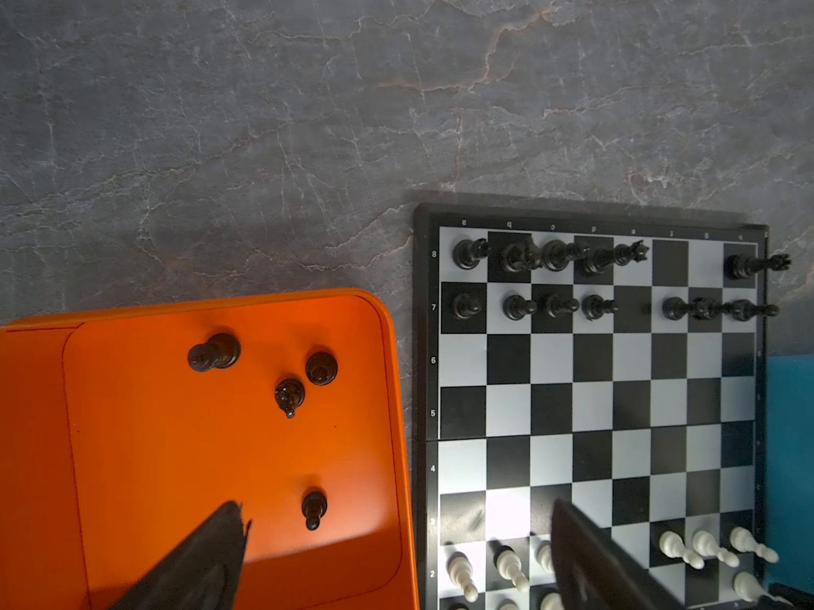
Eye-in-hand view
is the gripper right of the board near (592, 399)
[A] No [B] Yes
A
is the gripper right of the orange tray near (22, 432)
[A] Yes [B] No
A
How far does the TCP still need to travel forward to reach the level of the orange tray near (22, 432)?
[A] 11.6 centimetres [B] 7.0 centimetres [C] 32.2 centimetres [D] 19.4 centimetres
B
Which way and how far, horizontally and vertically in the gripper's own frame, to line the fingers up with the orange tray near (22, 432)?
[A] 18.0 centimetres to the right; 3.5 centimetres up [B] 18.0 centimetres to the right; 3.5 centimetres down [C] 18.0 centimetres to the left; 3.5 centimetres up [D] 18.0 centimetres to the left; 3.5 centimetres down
D
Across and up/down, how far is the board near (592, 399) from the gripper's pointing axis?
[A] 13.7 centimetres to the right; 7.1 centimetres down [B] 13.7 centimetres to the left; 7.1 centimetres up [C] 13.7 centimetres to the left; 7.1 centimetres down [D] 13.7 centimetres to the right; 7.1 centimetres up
A
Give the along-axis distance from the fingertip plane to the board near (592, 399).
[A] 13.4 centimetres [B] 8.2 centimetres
A
